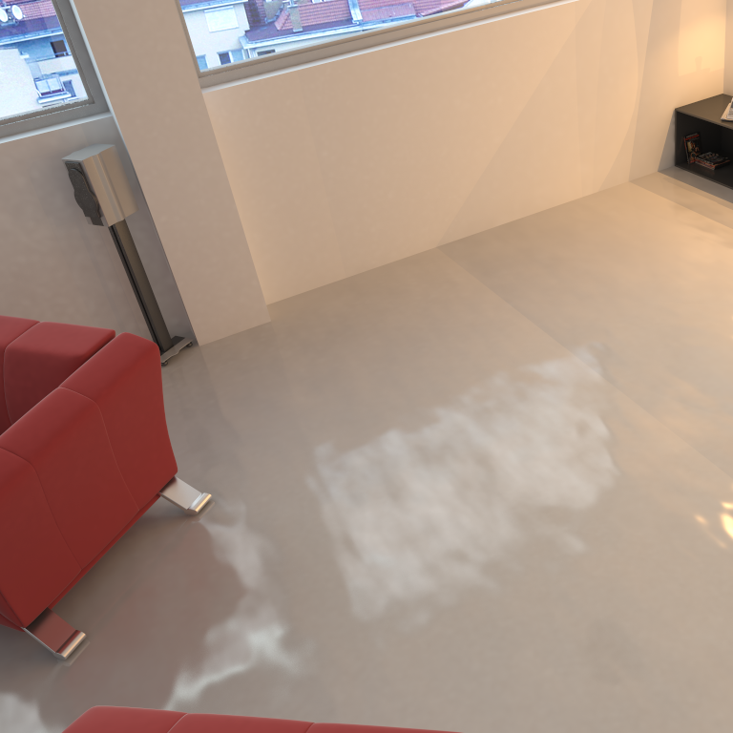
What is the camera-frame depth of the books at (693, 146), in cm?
573.9
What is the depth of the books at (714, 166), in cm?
570.0
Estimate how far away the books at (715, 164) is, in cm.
568.8
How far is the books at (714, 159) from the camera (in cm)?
569.2
